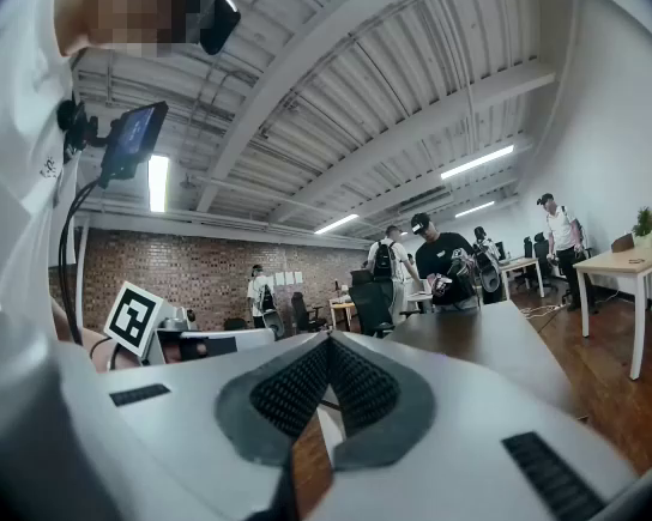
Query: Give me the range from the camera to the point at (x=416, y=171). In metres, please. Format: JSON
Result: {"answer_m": 3.11}
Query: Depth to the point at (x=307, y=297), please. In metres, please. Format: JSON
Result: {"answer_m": 4.77}
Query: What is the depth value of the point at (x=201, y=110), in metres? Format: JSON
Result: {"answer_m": 1.31}
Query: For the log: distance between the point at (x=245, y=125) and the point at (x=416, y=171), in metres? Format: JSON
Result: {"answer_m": 3.16}
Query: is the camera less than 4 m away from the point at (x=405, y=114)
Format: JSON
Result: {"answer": true}
